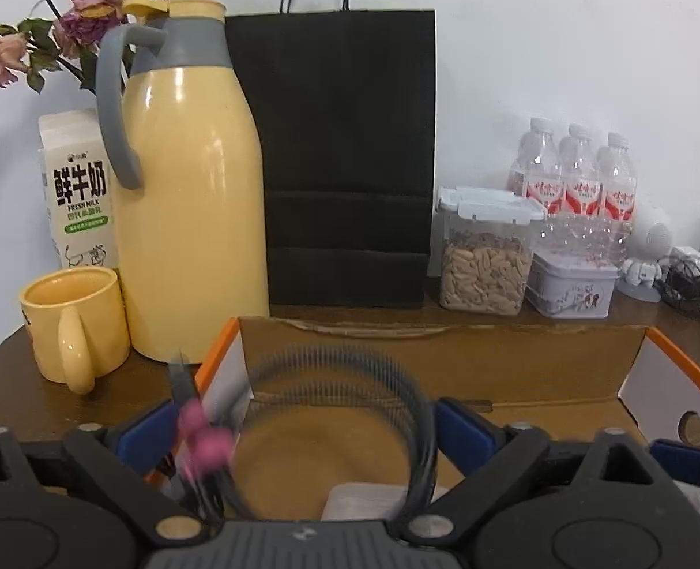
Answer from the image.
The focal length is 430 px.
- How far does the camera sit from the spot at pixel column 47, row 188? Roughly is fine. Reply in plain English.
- That's 0.36 m.
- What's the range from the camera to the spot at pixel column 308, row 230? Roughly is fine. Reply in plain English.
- I'd estimate 0.46 m.
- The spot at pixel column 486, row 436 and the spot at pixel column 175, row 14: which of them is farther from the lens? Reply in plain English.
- It would be the spot at pixel column 175, row 14.
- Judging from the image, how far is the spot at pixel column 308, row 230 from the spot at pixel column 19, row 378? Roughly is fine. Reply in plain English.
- 0.33 m
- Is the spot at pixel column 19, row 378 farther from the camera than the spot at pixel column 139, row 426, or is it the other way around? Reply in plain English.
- The spot at pixel column 19, row 378 is more distant.
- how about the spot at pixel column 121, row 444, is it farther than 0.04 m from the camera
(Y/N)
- Y.
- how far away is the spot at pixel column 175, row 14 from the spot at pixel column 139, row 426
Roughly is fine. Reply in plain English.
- 0.32 m or so.
